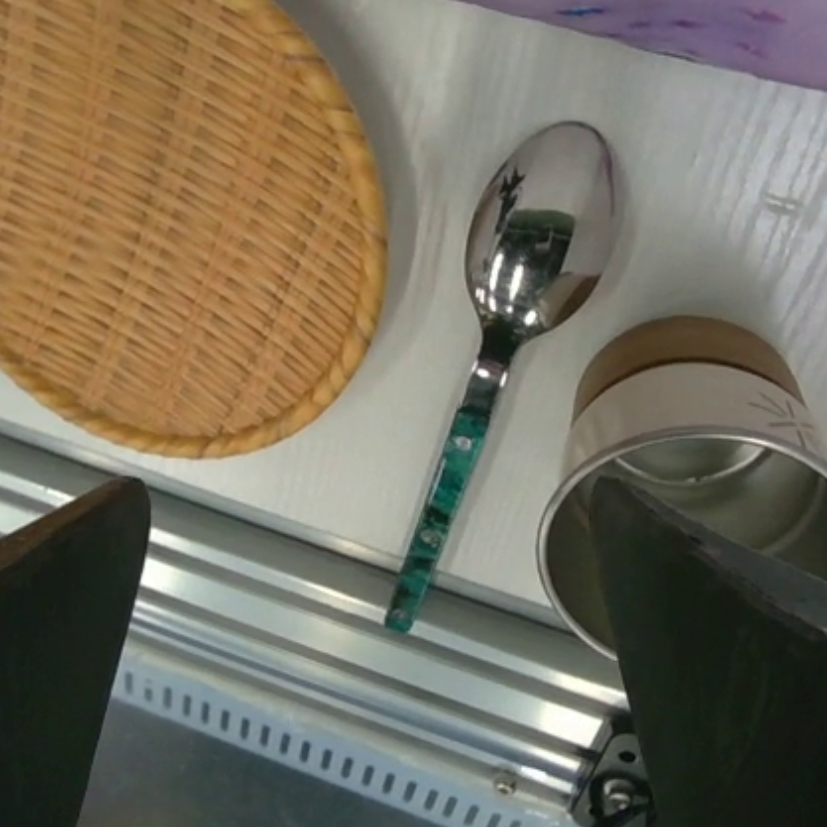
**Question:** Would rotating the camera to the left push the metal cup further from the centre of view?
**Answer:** Yes

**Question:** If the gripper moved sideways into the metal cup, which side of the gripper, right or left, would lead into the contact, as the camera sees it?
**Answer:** Right

